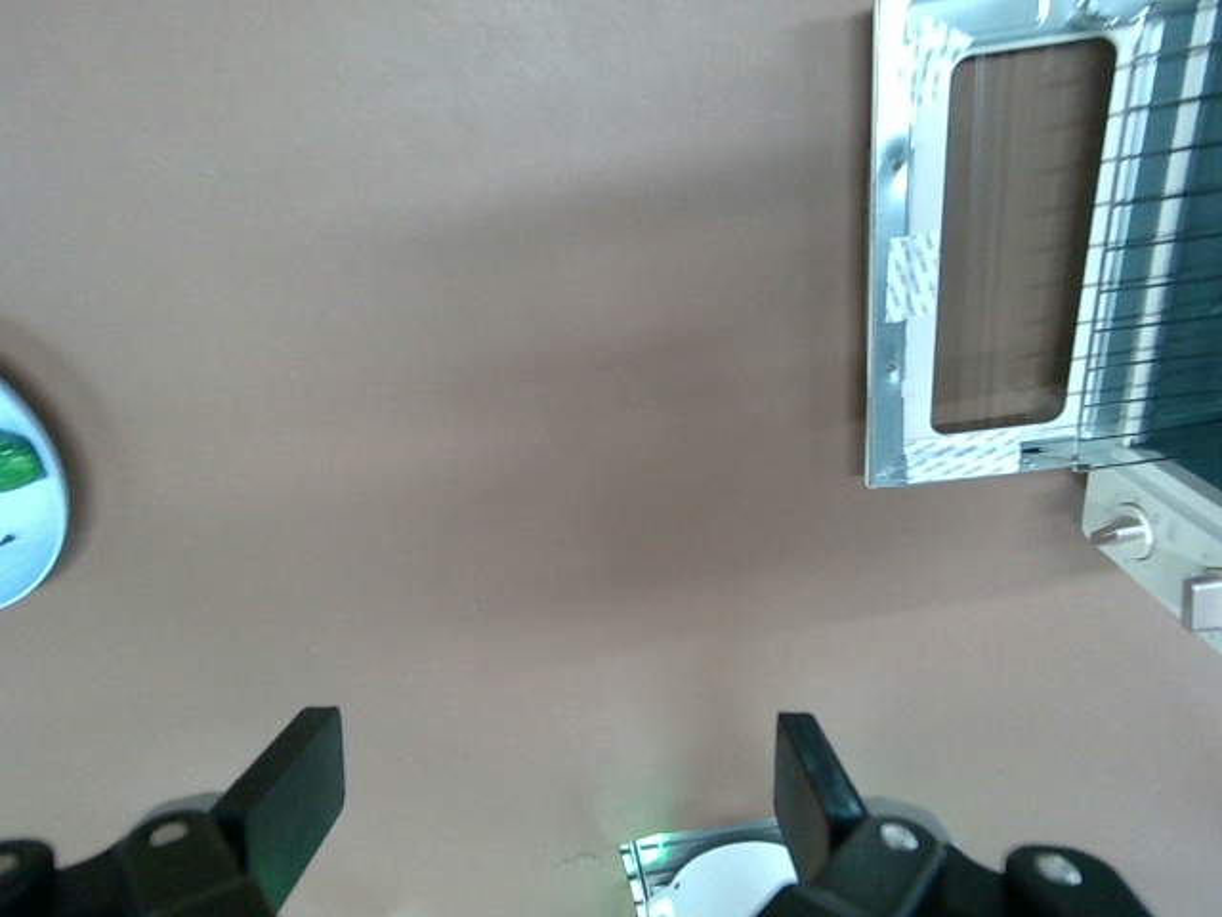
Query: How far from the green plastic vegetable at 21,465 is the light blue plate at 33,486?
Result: About 2.8 cm.
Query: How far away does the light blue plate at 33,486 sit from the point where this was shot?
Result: About 49.1 cm.
